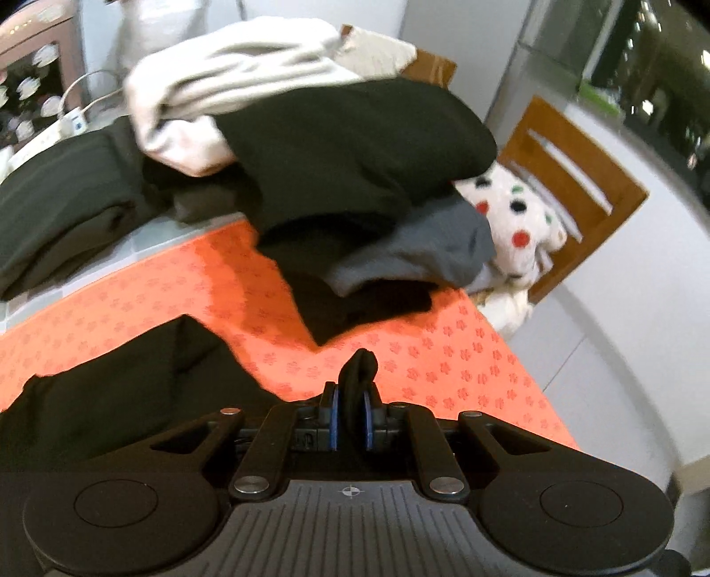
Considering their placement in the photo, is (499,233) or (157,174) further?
(499,233)

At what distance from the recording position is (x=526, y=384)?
296 mm

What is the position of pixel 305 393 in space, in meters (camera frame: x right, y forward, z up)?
(-0.036, 0.259, -0.066)

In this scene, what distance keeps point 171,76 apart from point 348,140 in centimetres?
20.6

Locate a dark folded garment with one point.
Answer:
(58, 213)

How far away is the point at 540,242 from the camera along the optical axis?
0.650m

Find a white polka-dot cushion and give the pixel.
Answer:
[514, 221]

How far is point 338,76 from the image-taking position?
29.3cm

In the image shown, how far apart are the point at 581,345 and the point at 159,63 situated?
1772 millimetres

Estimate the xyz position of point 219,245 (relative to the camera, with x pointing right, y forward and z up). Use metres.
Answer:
(-0.138, 0.327, 0.068)

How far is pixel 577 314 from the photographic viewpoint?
4.621ft

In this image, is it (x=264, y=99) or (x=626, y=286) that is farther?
(x=626, y=286)

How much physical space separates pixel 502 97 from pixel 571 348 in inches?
44.70

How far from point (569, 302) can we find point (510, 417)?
1523 mm

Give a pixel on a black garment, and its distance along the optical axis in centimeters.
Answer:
(134,391), 21.0 centimeters

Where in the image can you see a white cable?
(63, 98)

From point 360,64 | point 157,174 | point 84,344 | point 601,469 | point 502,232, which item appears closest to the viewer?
point 601,469

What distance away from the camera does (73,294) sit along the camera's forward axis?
0.854ft

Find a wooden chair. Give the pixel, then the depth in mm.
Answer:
[571, 186], 657 mm

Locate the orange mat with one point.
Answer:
[443,354]

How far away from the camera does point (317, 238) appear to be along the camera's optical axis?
188mm

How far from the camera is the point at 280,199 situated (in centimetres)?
17.6

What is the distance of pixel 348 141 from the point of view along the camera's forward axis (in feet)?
0.604
